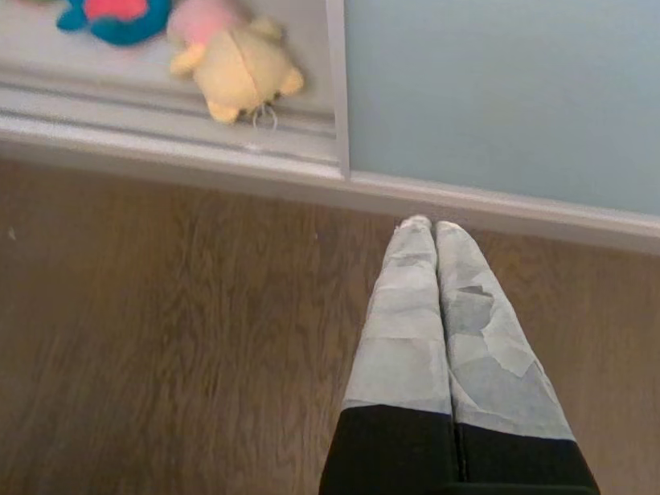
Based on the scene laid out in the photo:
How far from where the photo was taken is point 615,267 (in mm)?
698

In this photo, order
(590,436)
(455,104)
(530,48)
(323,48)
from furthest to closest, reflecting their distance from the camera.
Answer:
(323,48)
(590,436)
(455,104)
(530,48)

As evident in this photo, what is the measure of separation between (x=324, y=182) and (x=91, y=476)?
46.2 centimetres

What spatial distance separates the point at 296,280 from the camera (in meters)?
0.71

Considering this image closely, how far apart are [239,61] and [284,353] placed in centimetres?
36.9

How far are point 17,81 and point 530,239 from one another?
2.427 feet

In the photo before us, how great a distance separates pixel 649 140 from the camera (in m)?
0.49

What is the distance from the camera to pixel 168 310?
709 millimetres

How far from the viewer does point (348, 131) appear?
57.9 cm

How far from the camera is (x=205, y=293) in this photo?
2.345ft

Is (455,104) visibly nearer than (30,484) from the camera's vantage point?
Yes

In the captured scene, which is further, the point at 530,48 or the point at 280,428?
the point at 280,428

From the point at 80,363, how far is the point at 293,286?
0.29m

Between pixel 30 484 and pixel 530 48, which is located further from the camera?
pixel 30 484

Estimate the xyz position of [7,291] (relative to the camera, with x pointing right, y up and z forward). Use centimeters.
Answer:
(-42.5, -5.9, 72.7)

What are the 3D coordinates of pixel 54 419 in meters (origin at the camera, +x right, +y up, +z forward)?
(-0.340, -0.213, 0.669)

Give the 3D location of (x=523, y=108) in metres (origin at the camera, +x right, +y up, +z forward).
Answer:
(0.185, 0.133, 0.481)

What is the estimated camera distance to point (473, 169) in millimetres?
605

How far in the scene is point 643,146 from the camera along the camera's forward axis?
499mm

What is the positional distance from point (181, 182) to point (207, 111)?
0.11 m

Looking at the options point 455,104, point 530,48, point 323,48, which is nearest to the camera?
point 530,48

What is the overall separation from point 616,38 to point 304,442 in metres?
0.55

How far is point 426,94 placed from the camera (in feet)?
1.62
